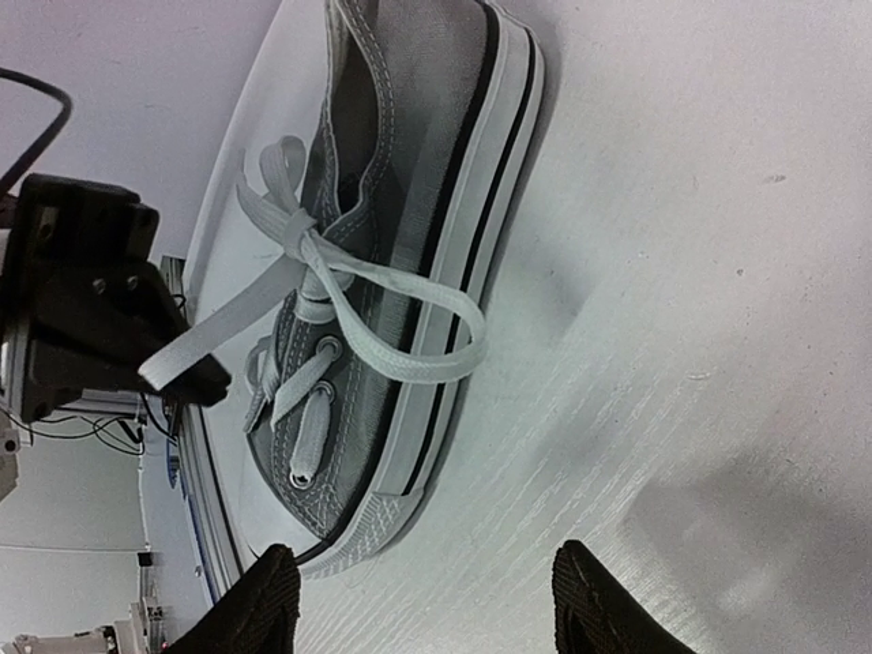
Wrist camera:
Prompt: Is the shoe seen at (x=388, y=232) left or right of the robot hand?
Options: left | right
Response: left

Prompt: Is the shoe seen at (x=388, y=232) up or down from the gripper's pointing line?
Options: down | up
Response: up

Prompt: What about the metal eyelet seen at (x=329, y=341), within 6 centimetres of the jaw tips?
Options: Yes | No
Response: No

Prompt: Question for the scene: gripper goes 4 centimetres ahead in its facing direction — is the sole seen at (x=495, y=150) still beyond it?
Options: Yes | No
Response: Yes

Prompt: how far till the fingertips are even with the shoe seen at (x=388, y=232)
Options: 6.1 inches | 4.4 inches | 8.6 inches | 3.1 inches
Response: 3.1 inches

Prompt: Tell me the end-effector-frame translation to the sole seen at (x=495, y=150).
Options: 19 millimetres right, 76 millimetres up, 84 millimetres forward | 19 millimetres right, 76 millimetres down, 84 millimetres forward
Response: 19 millimetres right, 76 millimetres up, 84 millimetres forward

